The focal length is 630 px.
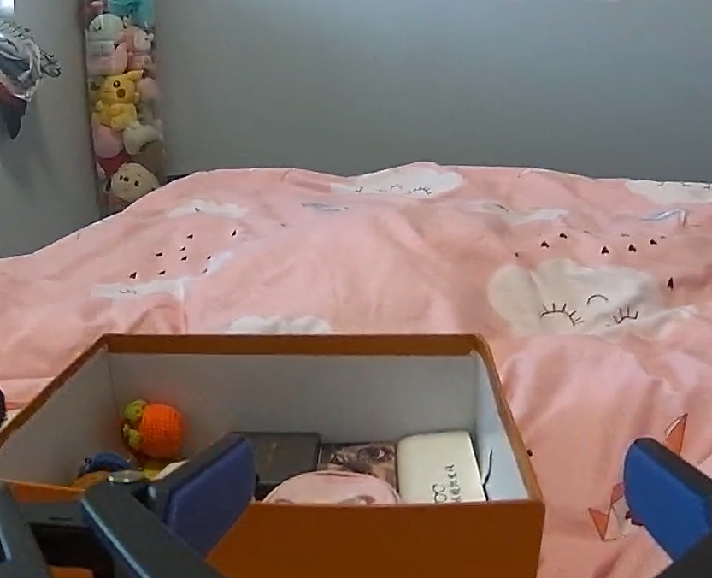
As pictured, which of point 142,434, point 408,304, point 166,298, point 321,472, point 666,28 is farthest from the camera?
point 666,28

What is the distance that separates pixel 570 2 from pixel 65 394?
189.2 cm

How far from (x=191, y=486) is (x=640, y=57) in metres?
2.046

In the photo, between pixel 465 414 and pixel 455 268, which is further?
pixel 455 268

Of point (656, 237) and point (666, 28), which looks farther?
point (666, 28)

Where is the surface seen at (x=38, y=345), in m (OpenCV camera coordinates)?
(-0.329, 0.056, 0.603)

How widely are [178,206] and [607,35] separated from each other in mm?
1420

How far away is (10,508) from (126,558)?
0.078ft

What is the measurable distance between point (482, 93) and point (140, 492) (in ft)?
6.617

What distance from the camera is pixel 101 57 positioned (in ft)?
6.521

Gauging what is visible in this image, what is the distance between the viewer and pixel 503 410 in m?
0.368

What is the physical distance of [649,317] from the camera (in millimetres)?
609

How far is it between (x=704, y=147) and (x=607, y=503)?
180.5cm

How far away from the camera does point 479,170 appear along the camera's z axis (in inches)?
47.63

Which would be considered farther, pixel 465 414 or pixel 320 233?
pixel 320 233

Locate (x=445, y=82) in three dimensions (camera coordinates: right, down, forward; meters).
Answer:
(0.277, -0.664, 1.975)

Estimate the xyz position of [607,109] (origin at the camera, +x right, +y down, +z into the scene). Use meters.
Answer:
(0.781, -0.571, 1.860)

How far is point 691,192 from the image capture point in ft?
3.307

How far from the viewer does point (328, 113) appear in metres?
2.101

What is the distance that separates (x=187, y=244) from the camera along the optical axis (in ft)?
3.223

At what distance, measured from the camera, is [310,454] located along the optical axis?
1.495 feet

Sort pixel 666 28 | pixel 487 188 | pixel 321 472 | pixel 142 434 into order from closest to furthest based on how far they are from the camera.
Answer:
pixel 321 472 → pixel 142 434 → pixel 487 188 → pixel 666 28

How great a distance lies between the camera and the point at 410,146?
81.50 inches
